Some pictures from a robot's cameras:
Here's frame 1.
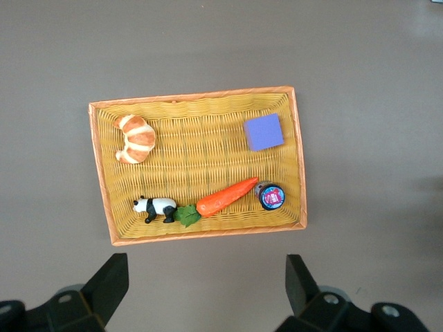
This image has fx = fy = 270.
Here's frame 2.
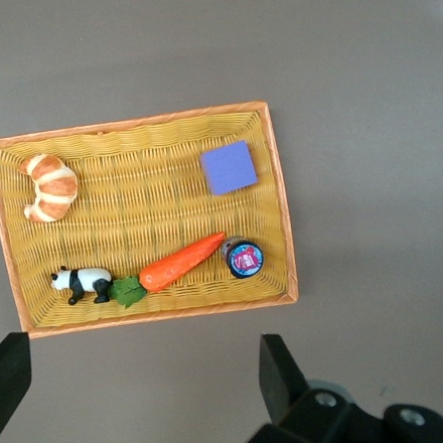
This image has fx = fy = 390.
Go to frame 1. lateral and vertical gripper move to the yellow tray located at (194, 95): left 1.8 inches, up 6.7 inches
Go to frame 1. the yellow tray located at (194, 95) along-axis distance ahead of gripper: 14.3 inches
